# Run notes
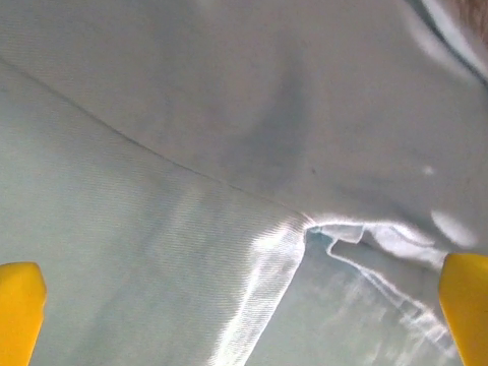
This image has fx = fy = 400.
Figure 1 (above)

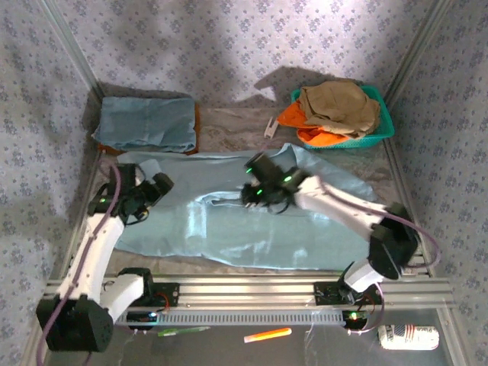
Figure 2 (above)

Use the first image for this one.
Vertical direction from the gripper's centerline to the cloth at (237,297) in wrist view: down
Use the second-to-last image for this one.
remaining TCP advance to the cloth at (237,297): 10 cm
